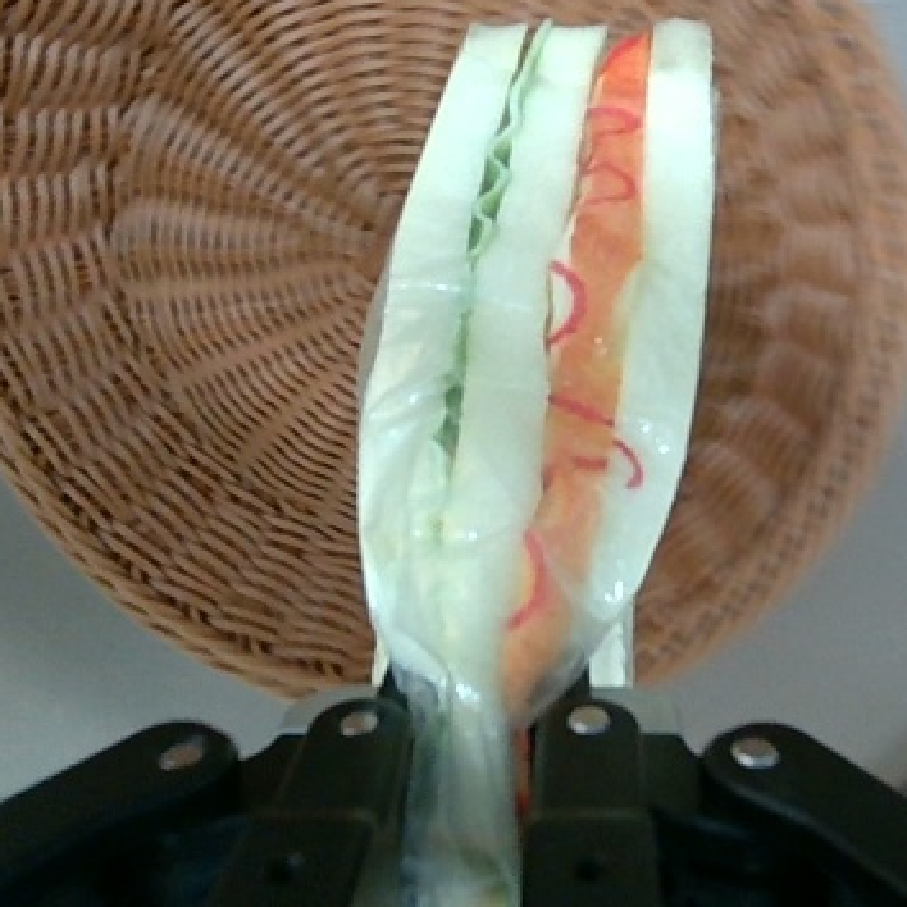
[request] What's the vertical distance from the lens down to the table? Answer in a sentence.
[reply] The camera is at 32.7 cm.
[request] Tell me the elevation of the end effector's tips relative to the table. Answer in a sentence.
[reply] The tips are 18.2 cm up.
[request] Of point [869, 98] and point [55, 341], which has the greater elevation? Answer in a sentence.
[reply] Point [869, 98] is higher.
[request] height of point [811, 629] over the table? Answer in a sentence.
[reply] Its height is 0.0 cm.
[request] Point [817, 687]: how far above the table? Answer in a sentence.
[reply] It's 0.0 cm up.
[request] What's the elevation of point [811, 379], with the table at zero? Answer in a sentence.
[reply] It's 4.0 cm up.
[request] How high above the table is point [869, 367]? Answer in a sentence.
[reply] Its height is 5.8 cm.
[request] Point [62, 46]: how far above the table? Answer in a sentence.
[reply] It's 3.6 cm up.
